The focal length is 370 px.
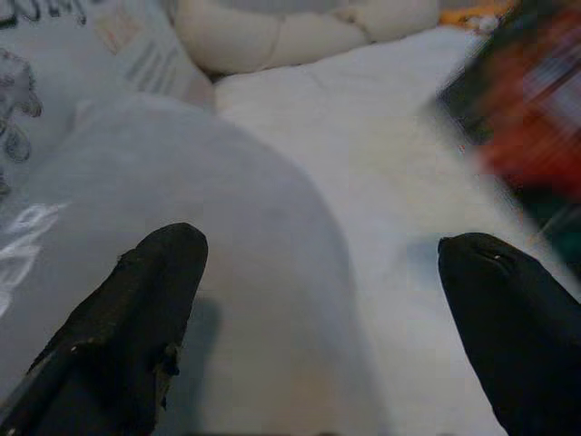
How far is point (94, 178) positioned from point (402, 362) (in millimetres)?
234

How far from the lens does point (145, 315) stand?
2.66 inches

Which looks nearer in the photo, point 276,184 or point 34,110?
point 276,184

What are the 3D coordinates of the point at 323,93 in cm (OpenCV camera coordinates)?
(6.2, -26.8, 79.0)

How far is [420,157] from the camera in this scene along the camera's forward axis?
51.7 cm

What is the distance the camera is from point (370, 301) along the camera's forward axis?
1.048 ft

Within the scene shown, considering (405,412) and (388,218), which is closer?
(405,412)

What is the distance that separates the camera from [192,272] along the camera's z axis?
9.4 centimetres

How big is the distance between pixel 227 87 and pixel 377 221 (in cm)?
65.1

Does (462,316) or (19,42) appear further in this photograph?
(19,42)

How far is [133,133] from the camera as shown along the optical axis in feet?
0.746

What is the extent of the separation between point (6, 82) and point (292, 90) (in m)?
0.606

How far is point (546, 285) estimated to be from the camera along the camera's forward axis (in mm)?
70

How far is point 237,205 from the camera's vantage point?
195 millimetres

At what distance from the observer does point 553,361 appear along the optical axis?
6.2cm

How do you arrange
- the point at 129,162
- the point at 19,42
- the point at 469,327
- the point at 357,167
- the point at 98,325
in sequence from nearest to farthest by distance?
the point at 98,325
the point at 469,327
the point at 129,162
the point at 19,42
the point at 357,167

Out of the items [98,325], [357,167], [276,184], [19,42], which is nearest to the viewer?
[98,325]

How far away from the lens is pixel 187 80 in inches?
29.51

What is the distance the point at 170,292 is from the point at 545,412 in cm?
7.3

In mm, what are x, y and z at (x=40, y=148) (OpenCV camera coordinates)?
(-204, -56, 295)

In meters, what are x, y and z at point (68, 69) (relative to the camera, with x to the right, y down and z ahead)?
(-0.230, -0.152, 0.374)

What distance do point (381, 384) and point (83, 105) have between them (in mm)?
378

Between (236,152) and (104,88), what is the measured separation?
0.904 ft
